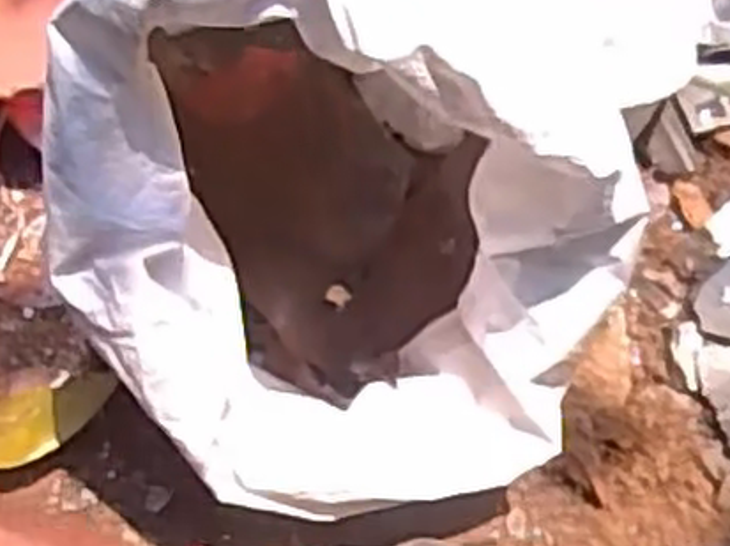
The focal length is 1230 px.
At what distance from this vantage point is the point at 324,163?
2.076 feet

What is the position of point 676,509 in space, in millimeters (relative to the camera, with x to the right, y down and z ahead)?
(155, 119, 627)

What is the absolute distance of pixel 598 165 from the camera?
476 millimetres

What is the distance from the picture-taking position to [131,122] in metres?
0.467

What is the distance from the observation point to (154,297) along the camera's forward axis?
0.500 meters

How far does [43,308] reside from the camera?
702 millimetres

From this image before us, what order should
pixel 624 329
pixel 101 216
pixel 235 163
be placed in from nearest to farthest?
pixel 101 216 < pixel 235 163 < pixel 624 329

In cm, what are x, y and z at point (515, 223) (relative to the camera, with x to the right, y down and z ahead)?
(6.4, -2.1, 53.8)

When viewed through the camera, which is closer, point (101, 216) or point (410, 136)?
point (101, 216)

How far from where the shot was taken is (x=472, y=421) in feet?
1.957

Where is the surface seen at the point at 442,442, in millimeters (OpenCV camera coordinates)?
(37, 81, 591)

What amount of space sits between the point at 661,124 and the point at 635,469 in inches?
8.33

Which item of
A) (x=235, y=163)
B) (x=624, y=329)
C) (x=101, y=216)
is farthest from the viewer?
(x=624, y=329)

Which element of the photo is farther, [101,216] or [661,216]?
[661,216]

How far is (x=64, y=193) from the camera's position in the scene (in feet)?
1.563

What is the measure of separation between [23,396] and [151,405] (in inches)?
6.68

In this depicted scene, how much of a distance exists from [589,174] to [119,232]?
187mm

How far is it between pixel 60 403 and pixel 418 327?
19.7 centimetres

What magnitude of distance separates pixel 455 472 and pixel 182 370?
0.148 m

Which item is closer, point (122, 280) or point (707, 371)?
point (122, 280)

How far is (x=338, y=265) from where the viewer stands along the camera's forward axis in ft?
2.105

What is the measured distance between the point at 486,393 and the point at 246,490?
127mm

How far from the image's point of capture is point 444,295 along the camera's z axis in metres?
0.671
